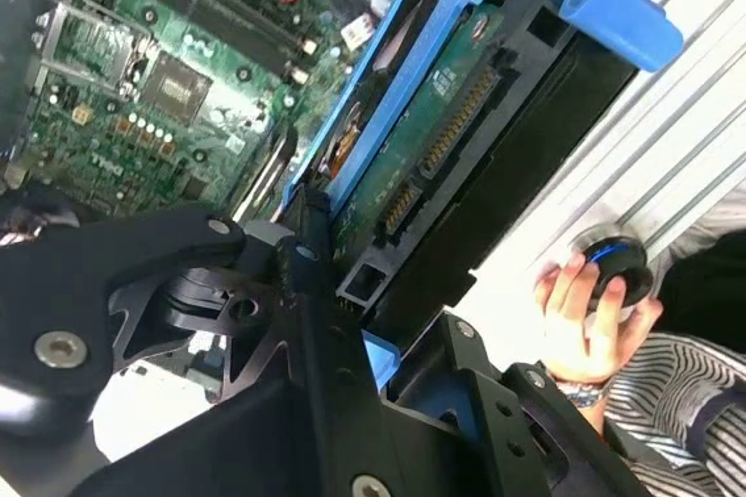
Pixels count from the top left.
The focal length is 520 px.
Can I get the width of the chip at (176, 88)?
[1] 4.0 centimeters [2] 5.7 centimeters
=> [1] 4.0 centimeters
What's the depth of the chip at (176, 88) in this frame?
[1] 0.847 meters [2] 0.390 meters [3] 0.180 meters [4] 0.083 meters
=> [2] 0.390 meters
